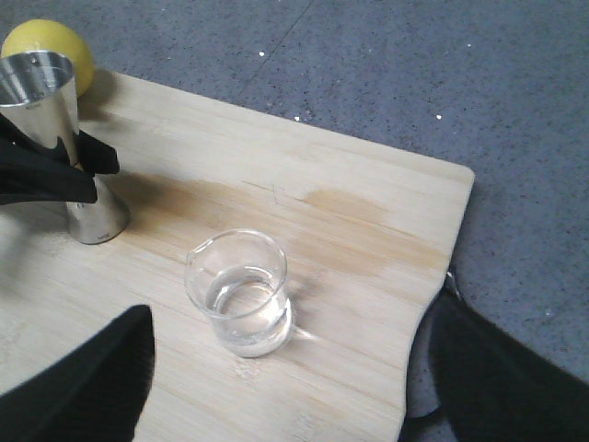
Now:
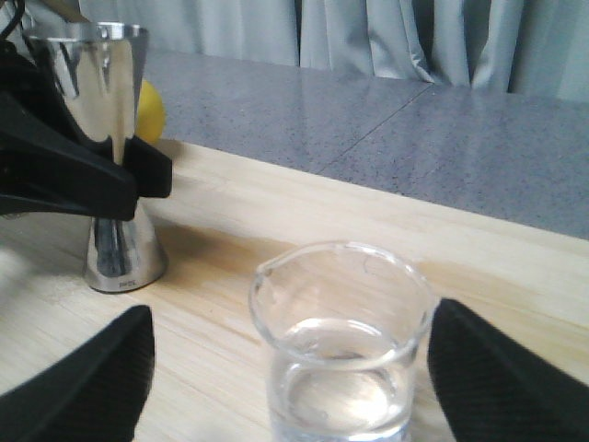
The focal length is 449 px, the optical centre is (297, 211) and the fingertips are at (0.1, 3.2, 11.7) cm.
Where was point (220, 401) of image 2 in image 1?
[182, 313]
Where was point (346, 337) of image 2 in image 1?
[245, 273]
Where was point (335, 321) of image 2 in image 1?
[236, 268]
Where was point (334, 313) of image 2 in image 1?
[236, 263]
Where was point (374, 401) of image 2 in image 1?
[270, 307]
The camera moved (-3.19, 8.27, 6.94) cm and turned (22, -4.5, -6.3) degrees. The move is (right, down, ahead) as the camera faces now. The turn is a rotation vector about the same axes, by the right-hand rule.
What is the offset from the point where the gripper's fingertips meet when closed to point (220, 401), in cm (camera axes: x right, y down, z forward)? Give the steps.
Match in image 1: (182, 313)
Lens distortion: small
Corrected for the turn = (182, 313) rotated by (-22, 4.5, 6.3) degrees = (180, 503)
Disparity in y = 503 - 401 = 102 px
Pixels from centre = 503 - 211 = 292 px
Depth = (focal length * move down - pixels from centre * move ahead) / disparity = (449 * 8.27 - 292 * 6.94) / 102 = (3713.23 - 2026.48) / 102 = 1686.75 / 102 = 16.5 cm
Right of the camera = (x - centre x) * depth / focal length = (220 - 297) * 16.5 / 449 = -2.8 cm
Down from the camera = (y - centre y) * depth / focal length = (401 - 211) * 16.5 / 449 = 7.0 cm
Offset = (right, down, depth) - fingertips = (-2.8, 7.0, 16.5) - (0.1, 3.2, 11.7) = (-2.9, 3.8, 4.8) cm
Between the fingers? no
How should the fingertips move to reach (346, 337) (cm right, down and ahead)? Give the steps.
Match in image 1: (245, 273)
Lens distortion: small
Corrected for the turn = (245, 273) rotated by (-22, 4.5, 6.3) degrees = (258, 462)
Disparity in y = 462 - 337 = 125 px
Pixels from centre = 462 - 211 = 251 px
Depth = (focal length * move down - pixels from centre * move ahead) / disparity = (449 * 8.27 - 251 * 6.94) / 125 = (3713.23 - 1741.94) / 125 = 1971.29 / 125 = 15.8 cm
Right of the camera = (x - centre x) * depth / focal length = (346 - 297) * 15.8 / 449 = 1.7 cm
Down from the camera = (y - centre y) * depth / focal length = (337 - 211) * 15.8 / 449 = 4.4 cm
Offset = (right, down, depth) - fingertips = (1.7, 4.4, 15.8) - (0.1, 3.2, 11.7) = (1.6, 1.2, 4.1) cm
Between the fingers? no
